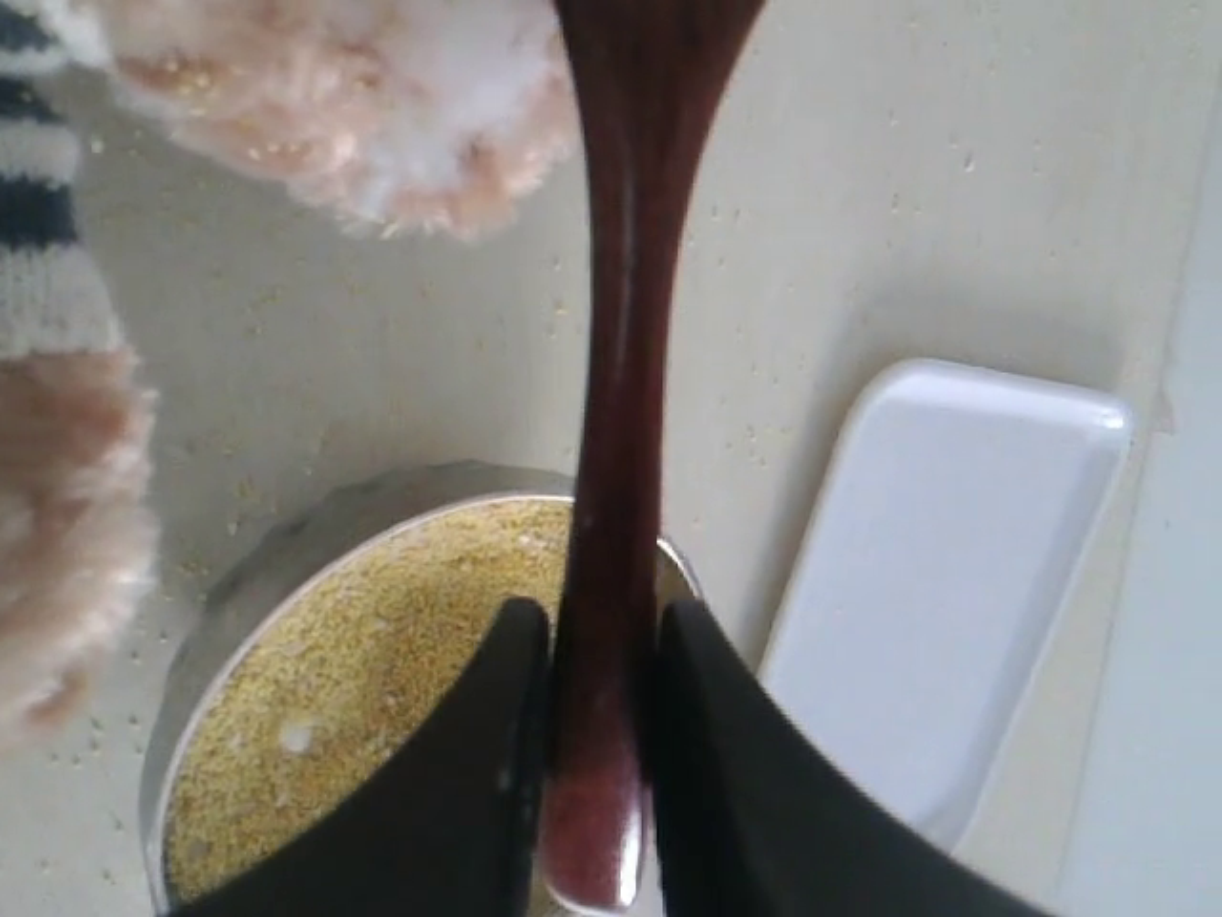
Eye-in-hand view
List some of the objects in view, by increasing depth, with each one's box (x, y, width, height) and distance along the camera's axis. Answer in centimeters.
1. pink fluffy slipper: [0, 4, 155, 747], 10.4 cm
2. pink fluffy slipper: [17, 0, 560, 237], 12.7 cm
3. round metal bowl: [139, 462, 562, 451], 19.1 cm
4. white plastic tray: [760, 361, 372, 489], 40.9 cm

